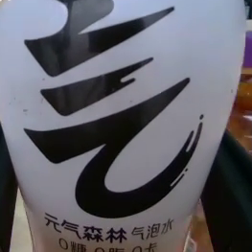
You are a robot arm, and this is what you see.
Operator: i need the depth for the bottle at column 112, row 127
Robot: 7.1 cm.
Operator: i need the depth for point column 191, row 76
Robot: 7.1 cm.
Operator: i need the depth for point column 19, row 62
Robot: 6.8 cm.
